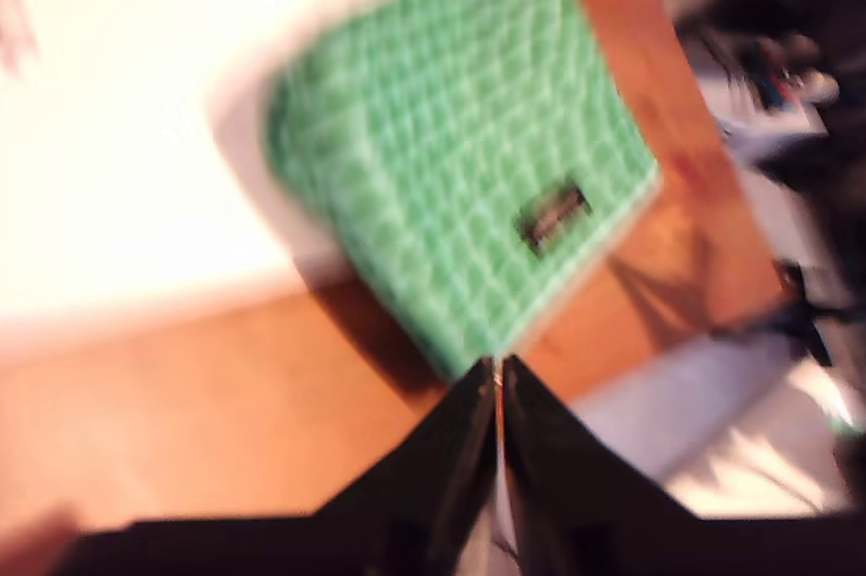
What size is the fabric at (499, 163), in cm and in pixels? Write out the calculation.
Actual span ~ 14.9 cm
Edge pixels: (371, 10), (583, 263)
Span in pixels = sqrt((583 - 371)**2 + (263 - 10)**2) = 330 px
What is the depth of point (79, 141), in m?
0.223
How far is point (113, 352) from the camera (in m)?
0.209
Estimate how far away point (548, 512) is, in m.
0.084
